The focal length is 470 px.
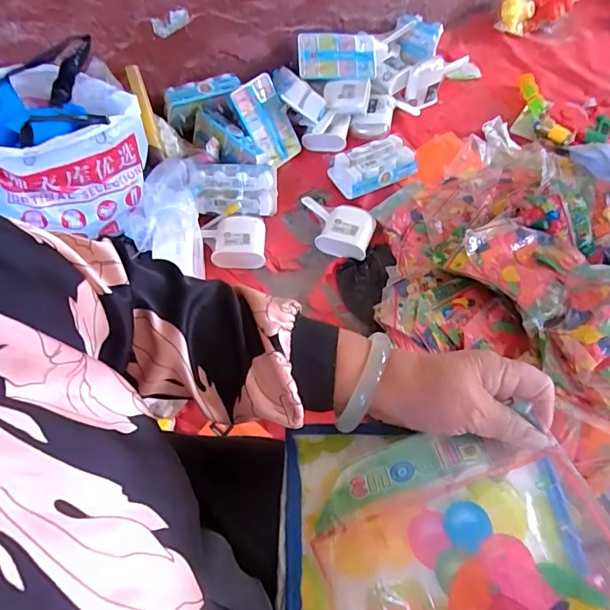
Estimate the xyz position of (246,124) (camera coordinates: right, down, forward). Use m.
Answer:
(-0.129, -0.398, 1.036)

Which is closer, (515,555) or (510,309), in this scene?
(515,555)

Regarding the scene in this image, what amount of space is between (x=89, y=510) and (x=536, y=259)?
877 mm

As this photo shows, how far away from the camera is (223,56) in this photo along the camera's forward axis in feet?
3.498

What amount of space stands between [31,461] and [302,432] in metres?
0.214

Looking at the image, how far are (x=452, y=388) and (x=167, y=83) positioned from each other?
1.043m

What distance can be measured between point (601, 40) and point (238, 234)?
1252mm

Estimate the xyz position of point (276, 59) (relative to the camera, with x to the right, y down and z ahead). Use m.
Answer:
(-0.069, -0.593, 1.133)

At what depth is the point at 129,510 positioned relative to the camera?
0.203 metres

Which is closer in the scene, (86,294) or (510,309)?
(86,294)

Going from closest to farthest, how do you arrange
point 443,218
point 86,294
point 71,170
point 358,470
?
1. point 86,294
2. point 358,470
3. point 71,170
4. point 443,218

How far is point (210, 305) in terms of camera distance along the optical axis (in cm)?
32.5

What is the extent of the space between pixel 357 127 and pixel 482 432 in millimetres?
985

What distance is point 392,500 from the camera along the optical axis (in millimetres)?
310

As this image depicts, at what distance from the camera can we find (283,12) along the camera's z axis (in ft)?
3.450

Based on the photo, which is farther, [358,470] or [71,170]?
[71,170]

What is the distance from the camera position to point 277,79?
110.1cm

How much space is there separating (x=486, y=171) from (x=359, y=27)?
0.492 m

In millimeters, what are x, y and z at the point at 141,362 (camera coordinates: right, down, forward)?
(-108, 38, 311)

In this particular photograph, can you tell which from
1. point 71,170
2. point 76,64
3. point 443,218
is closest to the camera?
point 71,170

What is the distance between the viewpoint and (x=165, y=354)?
301mm

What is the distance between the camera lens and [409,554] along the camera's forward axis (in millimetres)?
303

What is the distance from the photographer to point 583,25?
1.383 metres
